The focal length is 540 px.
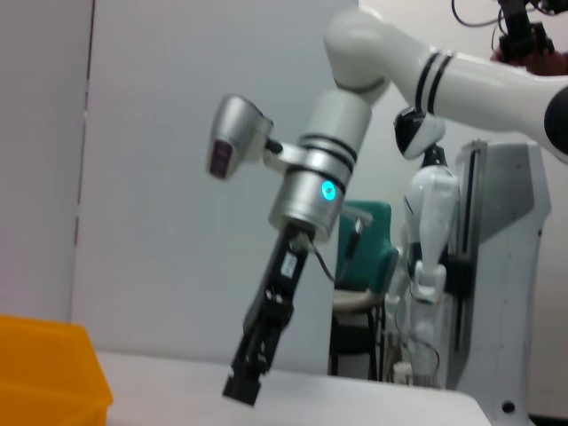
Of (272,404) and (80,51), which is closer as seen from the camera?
(272,404)

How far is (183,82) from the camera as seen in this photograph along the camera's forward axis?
2.640 ft

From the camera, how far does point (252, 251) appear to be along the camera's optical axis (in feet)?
2.616

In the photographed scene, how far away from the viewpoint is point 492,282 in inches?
74.49

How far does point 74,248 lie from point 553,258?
2352mm

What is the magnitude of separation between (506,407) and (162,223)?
1608 millimetres

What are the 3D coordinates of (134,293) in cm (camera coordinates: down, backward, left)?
(11.8, -82.0, 21.6)

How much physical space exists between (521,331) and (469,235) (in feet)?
1.221

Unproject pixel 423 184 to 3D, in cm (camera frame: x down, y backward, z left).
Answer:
(-10.7, -186.4, -50.2)

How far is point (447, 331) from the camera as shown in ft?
6.296

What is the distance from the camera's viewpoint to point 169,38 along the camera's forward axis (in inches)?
31.74

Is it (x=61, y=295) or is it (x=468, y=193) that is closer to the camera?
(x=61, y=295)

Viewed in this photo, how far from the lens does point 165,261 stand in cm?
81.3

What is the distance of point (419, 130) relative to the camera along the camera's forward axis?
196.4 centimetres

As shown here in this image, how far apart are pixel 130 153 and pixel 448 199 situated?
4.098ft

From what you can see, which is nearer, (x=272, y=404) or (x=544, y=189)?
(x=272, y=404)

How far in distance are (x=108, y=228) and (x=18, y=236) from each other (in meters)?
0.152

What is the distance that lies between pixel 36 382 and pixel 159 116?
1.466 ft

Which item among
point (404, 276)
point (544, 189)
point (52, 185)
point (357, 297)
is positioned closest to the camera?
point (52, 185)

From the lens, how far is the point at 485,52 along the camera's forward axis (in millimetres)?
2492

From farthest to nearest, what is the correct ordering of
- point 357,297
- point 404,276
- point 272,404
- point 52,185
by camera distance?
point 404,276 > point 357,297 > point 52,185 > point 272,404

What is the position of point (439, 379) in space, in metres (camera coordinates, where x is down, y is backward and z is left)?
(0.579, -1.920, -0.570)

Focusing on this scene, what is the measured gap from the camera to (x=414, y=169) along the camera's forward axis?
100.28 inches
